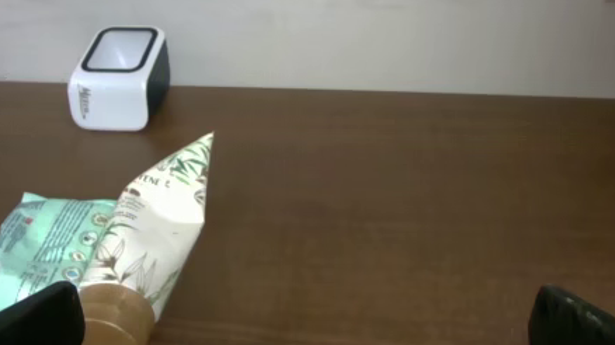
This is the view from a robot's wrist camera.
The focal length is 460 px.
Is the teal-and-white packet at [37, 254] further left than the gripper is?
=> yes
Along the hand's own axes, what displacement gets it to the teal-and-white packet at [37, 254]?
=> left 17.7 centimetres / down 12.1 centimetres / forward 16.7 centimetres
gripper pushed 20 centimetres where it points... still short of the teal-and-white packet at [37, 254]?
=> no
